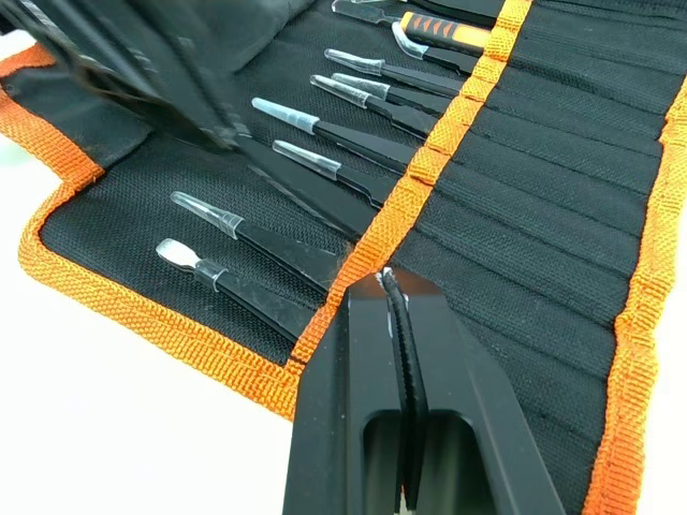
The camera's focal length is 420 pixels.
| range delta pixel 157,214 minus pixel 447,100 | -2.7cm |
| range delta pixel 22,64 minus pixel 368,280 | 6.2cm |
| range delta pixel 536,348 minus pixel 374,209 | -2.7cm |
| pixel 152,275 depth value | 12.1cm |
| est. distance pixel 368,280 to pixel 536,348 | 4.7cm |
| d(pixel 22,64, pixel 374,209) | 13.9cm |
